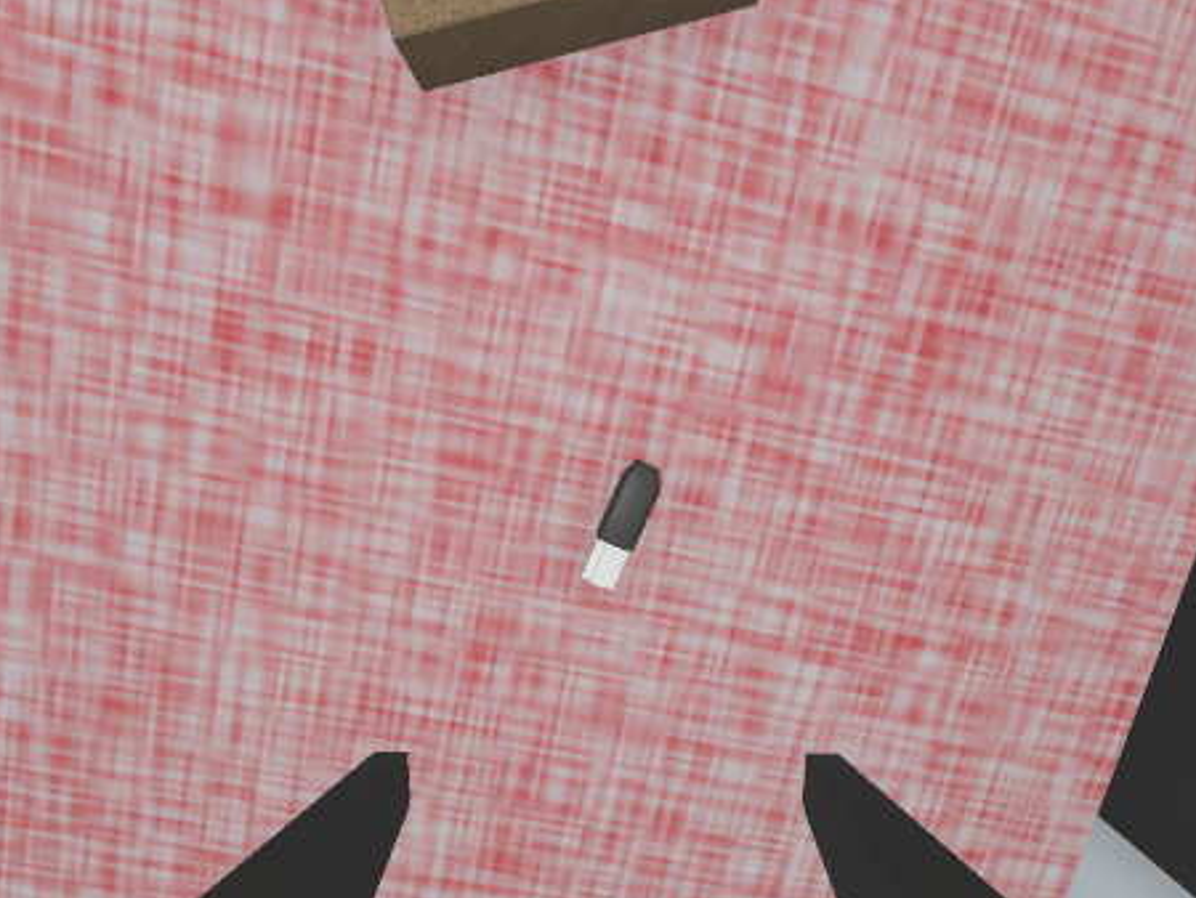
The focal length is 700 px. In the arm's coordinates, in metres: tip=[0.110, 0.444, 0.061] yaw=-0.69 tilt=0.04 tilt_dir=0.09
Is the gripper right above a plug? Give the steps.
Plug: pixel (623, 522)
Going straight down, the gripper lands at: (599, 570)
Offset right in the picture ≈ 0.008 m
Offset up in the picture ≈ 0.017 m
Picture right, in the arm's axes = (cos(yaw), sin(yaw)) = (cos(-0.69), sin(-0.69)) = (0.771, -0.637)
Picture up, in the arm's axes = (-sin(yaw), cos(yaw)) = (0.637, 0.771)
Move = offset right × picture right + offset up × picture up = 0.008 × (0.771, -0.637) + 0.017 × (0.637, 0.771) = (0.017, 0.008) m
Target = tip + move = (0.110, 0.444) + (0.017, 0.008) = (0.127, 0.452) m
Length of the move = √(0.017² + 0.008²) = 0.019 m
Lined up (within 0.02 m)? 0.019 < 0.02, so yes
